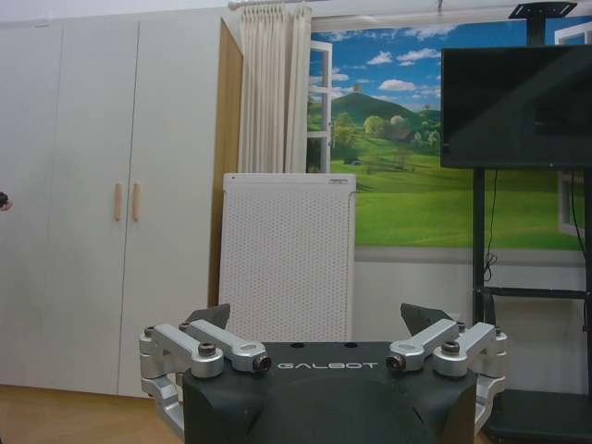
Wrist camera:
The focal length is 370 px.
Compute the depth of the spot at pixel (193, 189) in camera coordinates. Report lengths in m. 1.584 metres.
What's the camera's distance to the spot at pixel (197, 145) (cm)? 159.3 centimetres.
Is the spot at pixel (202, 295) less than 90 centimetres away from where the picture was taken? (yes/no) No.
